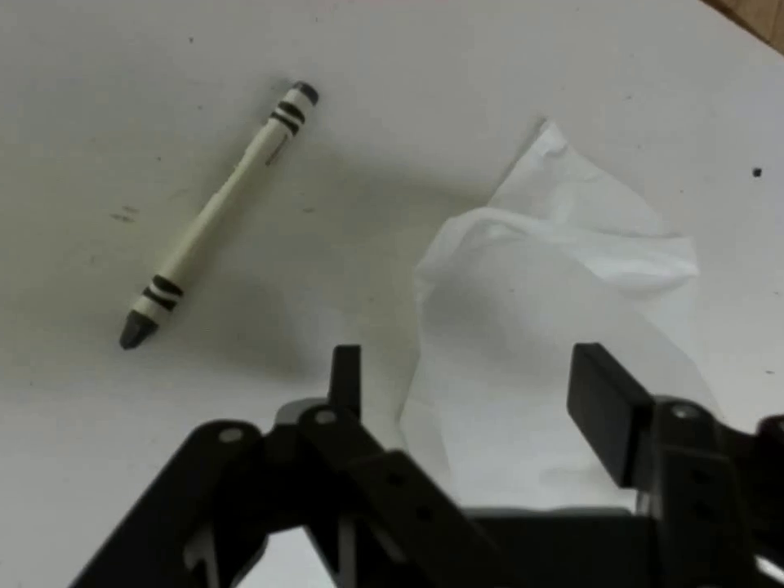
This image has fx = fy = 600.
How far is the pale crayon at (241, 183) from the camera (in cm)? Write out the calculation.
Actual size ≈ 9.0 cm
Endpoints: (123, 348), (312, 86)
Size in the image = sqrt((312 - 123)^2 + (348 - 86)^2) = 323 px
Distance from the camera = focal length * actual size / size in the image = 600 * 9.0 / 323 = 16.7 cm
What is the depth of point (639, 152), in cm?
24.1
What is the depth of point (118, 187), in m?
0.156
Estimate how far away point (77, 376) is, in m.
0.153
